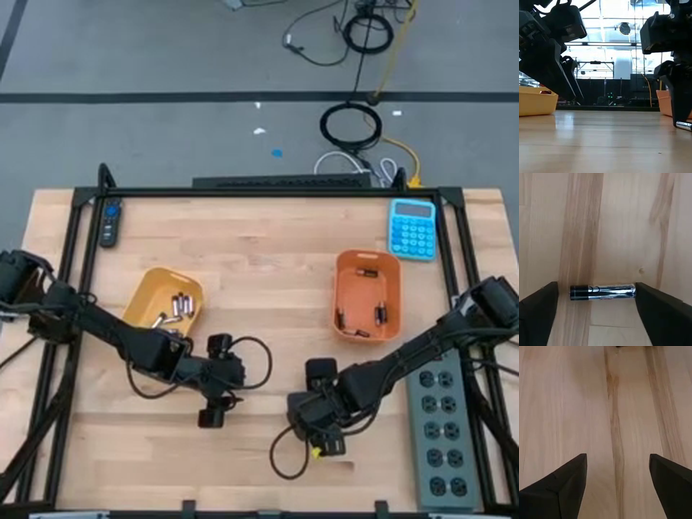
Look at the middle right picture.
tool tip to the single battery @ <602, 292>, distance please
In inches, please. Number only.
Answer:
0.4
